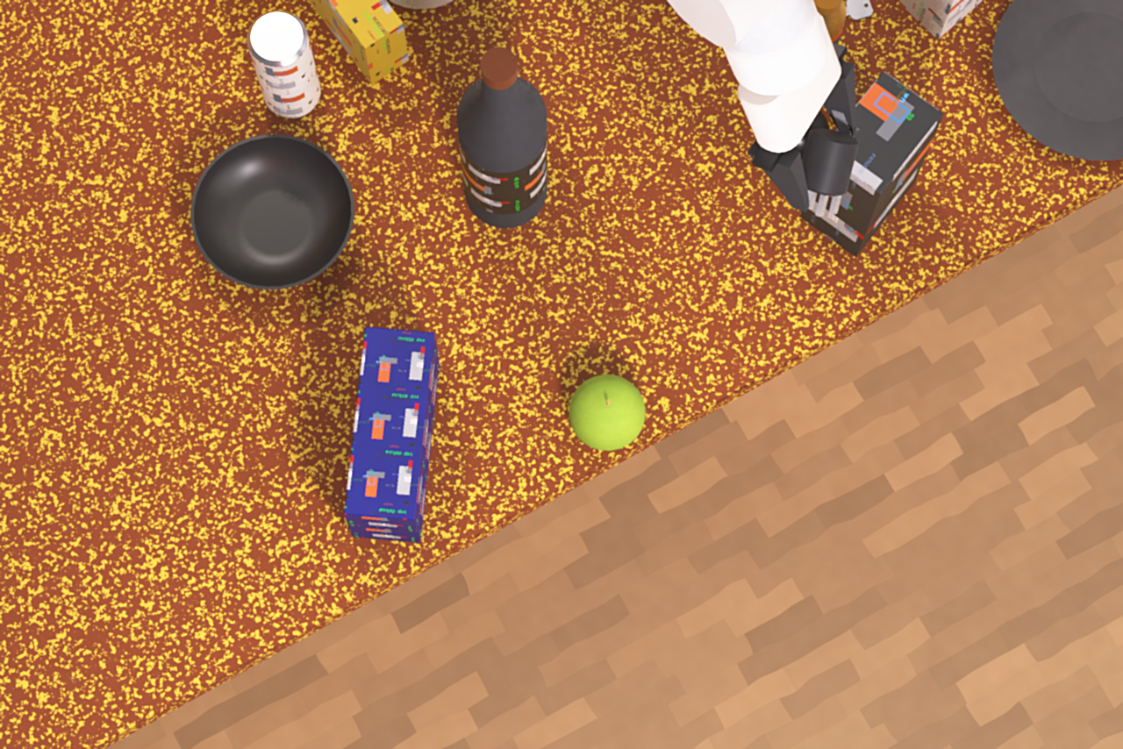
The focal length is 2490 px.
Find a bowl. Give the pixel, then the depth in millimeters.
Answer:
[272, 211], 2264 millimeters

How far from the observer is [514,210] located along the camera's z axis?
2.22 meters

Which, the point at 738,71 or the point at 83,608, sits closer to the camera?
the point at 738,71

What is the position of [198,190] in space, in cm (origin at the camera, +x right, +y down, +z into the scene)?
(-32.7, -16.6, 223.8)

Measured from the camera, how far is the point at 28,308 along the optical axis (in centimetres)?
224.4

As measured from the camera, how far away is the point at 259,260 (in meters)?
2.25

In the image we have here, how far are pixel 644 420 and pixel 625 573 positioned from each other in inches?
28.99

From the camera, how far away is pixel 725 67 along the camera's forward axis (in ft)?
7.57

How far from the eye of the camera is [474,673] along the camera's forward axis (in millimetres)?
2868

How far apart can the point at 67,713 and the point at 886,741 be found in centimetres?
107.0

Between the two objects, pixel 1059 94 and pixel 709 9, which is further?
pixel 1059 94

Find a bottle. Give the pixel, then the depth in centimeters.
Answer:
(503, 144), 207.2 centimeters

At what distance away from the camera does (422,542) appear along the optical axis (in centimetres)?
219.0

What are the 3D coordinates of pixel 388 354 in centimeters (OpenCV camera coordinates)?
(-14.9, -1.7, 213.1)

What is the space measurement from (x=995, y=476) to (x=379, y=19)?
3.517 feet

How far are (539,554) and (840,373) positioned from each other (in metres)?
0.42

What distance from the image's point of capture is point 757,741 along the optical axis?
2849 mm

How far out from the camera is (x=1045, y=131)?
2278 mm
